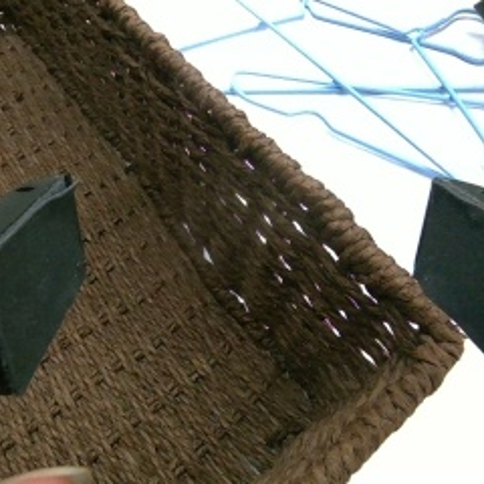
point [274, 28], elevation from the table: 0.000 metres
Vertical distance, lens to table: 0.224 metres
